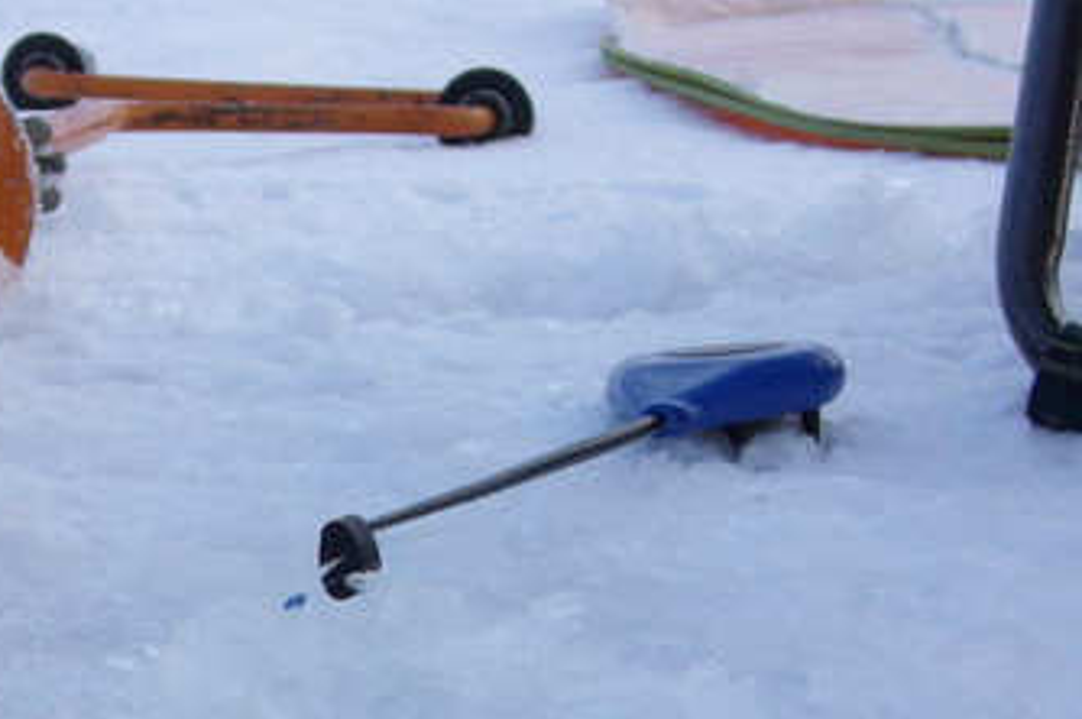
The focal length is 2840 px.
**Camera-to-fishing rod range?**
1.012 m

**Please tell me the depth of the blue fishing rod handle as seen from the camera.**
0.988 m

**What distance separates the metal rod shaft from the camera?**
0.909 m

